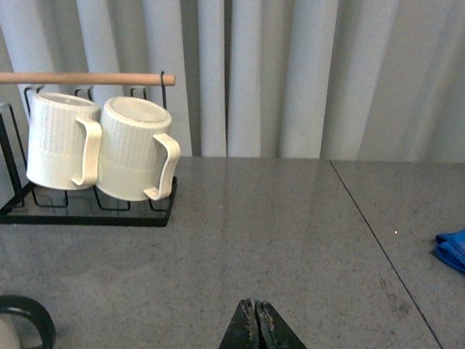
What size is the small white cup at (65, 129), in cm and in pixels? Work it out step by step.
True size ≈ 11.5 cm
Endpoints: (59, 189), (69, 95)
Apparent size = sqrt((69 - 59)^2 + (189 - 95)^2) = 95 px
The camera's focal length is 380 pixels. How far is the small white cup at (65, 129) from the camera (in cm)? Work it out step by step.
Depth = focal length * true size / apparent size = 380 * 11.5 / 95 = 46.0 cm
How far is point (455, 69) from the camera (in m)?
0.65
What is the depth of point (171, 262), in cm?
43.1
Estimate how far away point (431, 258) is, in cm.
43.9
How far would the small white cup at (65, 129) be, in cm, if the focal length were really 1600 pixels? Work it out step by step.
Depth = focal length * true size / apparent size = 1600 * 11.5 / 95 = 193.7 cm
